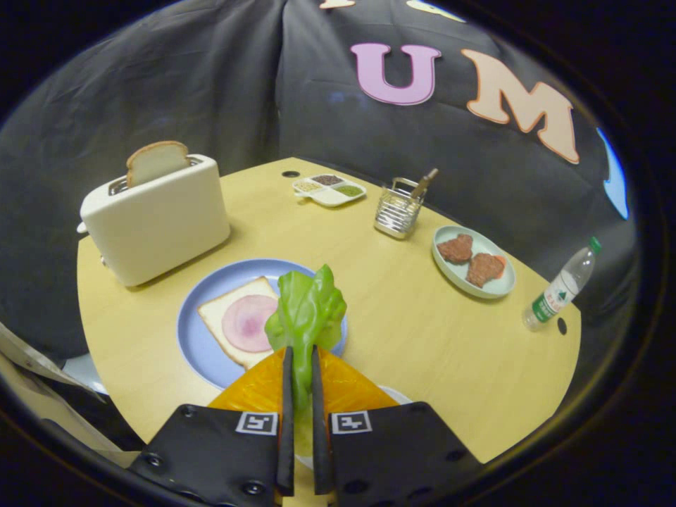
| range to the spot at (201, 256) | 34 centimeters. |
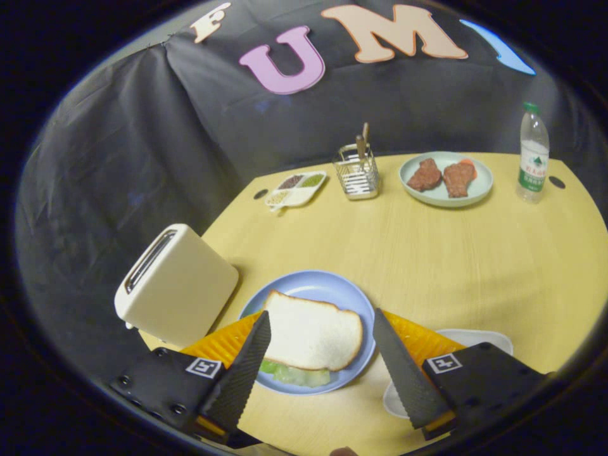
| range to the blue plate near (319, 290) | 29 centimeters. |
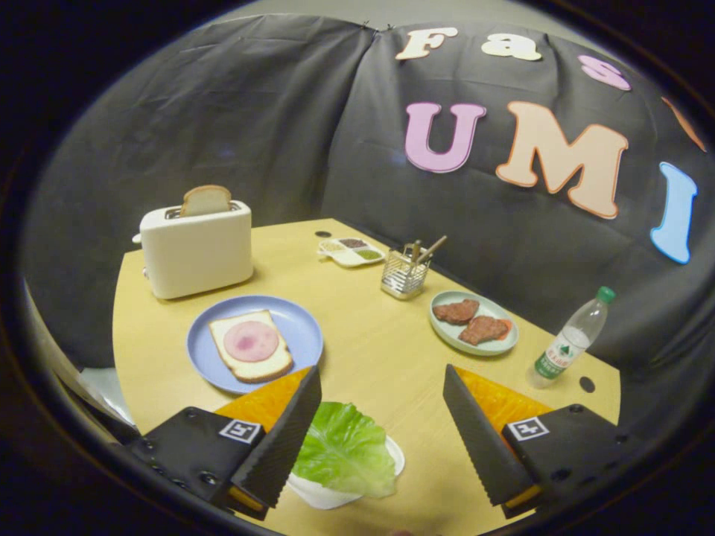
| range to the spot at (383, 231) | 88 centimeters. |
